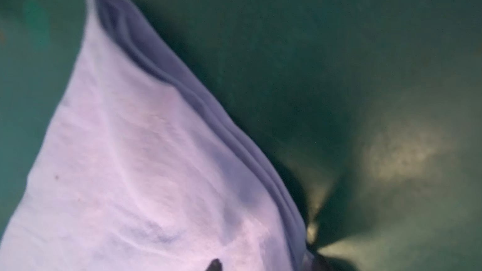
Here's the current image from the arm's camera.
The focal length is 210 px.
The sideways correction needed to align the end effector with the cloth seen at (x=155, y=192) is 54 mm to the left.
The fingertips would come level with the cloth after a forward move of 25 mm.
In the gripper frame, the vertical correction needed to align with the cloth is 22 mm up.
